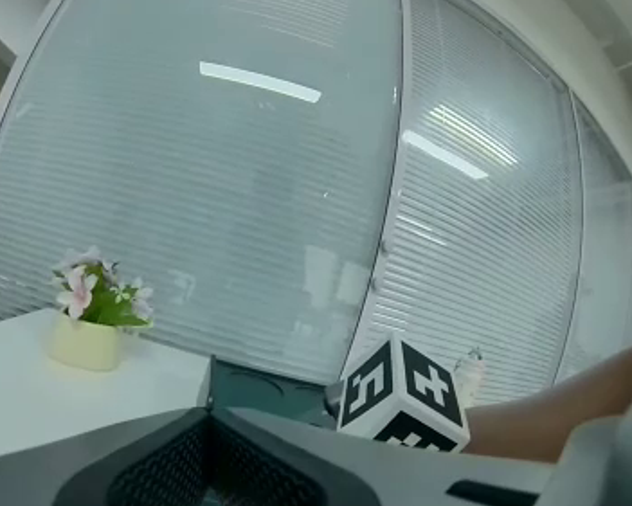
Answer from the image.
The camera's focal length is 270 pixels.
<question>Which is closer: the spot at x=402, y=121, the spot at x=231, y=51?</question>
<answer>the spot at x=231, y=51</answer>
<question>Guess how far the spot at x=285, y=197 is from the lens.</question>
<answer>0.67 meters</answer>
<question>Tell which is farther away: the spot at x=9, y=215 or the spot at x=269, y=393.</question>
<answer>the spot at x=9, y=215</answer>
<question>I'm wondering how far the spot at x=402, y=121 is from the spot at x=9, y=215.</question>
<answer>1.13 meters</answer>
<question>Looking at this photo, what's the depth of the spot at x=252, y=108?</question>
<answer>0.65 meters</answer>
<question>what depth is the spot at x=225, y=53 at</question>
<answer>0.63 meters</answer>
